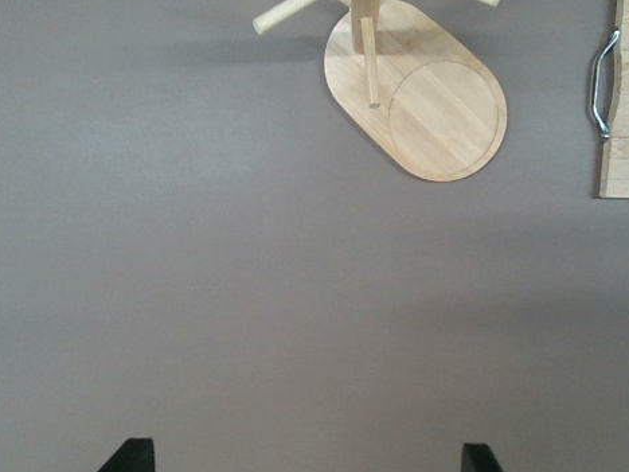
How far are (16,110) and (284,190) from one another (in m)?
0.312

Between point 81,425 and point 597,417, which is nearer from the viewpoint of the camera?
point 597,417

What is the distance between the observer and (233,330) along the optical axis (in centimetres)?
62.1

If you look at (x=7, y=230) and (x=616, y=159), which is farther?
(x=7, y=230)

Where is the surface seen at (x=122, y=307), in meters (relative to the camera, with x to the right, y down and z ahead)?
(-0.227, 0.086, 0.627)

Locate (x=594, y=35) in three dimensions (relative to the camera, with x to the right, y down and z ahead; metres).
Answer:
(0.301, -0.215, 0.557)

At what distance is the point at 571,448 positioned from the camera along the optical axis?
60.8 centimetres

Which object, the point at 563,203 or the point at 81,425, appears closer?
the point at 563,203

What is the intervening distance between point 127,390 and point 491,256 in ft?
1.534

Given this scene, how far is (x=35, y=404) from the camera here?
64.8cm

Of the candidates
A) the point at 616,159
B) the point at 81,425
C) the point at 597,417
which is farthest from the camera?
the point at 81,425

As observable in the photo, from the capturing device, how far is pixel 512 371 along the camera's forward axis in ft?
1.979

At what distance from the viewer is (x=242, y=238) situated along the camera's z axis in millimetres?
608

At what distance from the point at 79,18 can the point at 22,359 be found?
0.404 meters

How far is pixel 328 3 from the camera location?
57.4cm

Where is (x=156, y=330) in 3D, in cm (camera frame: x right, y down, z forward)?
(-18.9, 11.3, 62.7)

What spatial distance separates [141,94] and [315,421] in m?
0.429

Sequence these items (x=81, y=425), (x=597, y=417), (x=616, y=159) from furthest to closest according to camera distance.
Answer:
(x=81, y=425), (x=597, y=417), (x=616, y=159)

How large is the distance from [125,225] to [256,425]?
28.6 centimetres

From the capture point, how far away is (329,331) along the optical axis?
613 millimetres

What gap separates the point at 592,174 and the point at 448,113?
0.583 feet

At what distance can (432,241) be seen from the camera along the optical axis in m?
0.593

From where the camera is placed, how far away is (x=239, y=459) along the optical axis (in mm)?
639
